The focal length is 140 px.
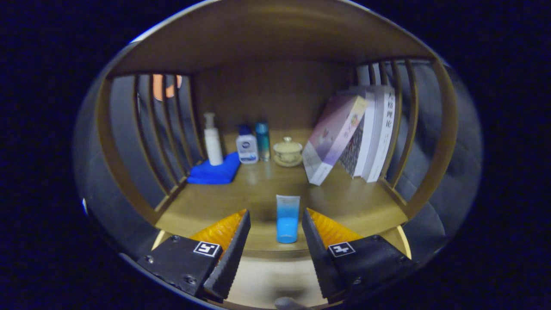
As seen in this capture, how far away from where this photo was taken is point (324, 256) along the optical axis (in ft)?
0.198

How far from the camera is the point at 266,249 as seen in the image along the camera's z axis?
0.162m

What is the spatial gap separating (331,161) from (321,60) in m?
0.344

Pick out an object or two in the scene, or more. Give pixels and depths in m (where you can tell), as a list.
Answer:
- teal bottle (262, 140): 0.413 m
- wooden countertop (353, 202): 0.242 m
- blue tube (287, 218)
- saucer (288, 165): 0.390 m
- white pump bottle (212, 140): 0.391 m
- folded blue cloth (215, 172): 0.339 m

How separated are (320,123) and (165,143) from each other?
0.444 m

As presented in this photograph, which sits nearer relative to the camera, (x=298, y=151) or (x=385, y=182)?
(x=385, y=182)

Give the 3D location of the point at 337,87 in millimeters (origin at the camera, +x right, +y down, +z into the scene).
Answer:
(182, -252, 354)

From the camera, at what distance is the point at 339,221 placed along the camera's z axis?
0.663ft

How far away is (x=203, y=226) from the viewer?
199 mm

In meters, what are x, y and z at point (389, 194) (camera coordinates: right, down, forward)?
(0.260, 0.100, 0.235)

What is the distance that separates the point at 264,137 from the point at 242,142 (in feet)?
0.231

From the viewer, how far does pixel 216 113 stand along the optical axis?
15.53 inches

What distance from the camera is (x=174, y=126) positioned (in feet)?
0.948

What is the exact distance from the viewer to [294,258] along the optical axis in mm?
147

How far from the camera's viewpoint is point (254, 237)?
186 mm

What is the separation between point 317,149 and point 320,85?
23.3 cm

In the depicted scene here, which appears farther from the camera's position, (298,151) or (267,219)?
(298,151)

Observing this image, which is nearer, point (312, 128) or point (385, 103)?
point (385, 103)
